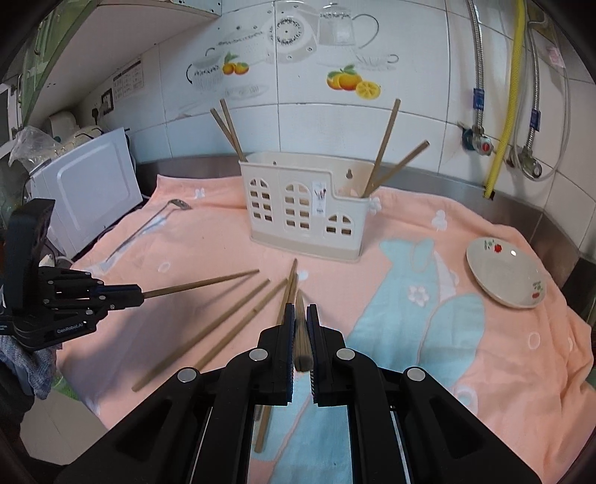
Question: Please give distance of the spot at (x=227, y=208) from the peach towel at (x=209, y=238).
Answer: about 11.3 centimeters

Question: Looking at this photo, is the peach towel at (x=209, y=238) or the spot at (x=241, y=446) farther from where the picture was taken?
Answer: the peach towel at (x=209, y=238)

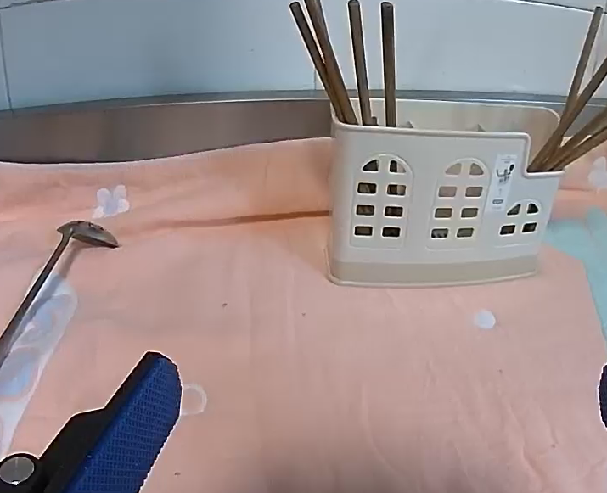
Question: Please give distance of the spot at (x=130, y=437) from the spot at (x=233, y=114).
Answer: about 43.1 centimeters

Question: Looking at this photo, is the spot at (x=84, y=448) or the spot at (x=69, y=24) farther from where the picture was taken?
Answer: the spot at (x=69, y=24)

